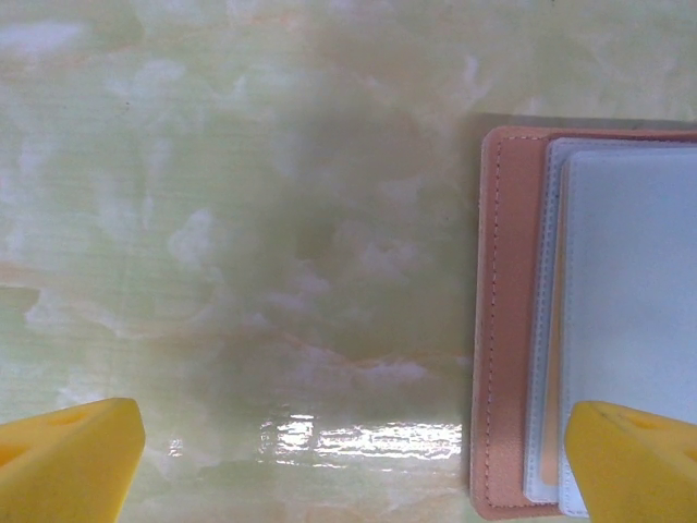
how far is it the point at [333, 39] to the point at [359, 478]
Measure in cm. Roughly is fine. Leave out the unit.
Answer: 12
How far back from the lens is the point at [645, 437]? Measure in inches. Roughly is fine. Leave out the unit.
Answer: 3
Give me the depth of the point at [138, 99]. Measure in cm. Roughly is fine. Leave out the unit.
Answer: 11
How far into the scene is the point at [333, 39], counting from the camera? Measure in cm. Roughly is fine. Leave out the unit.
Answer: 11
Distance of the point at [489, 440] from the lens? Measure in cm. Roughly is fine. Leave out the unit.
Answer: 12
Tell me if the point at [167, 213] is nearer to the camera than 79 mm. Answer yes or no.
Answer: No.
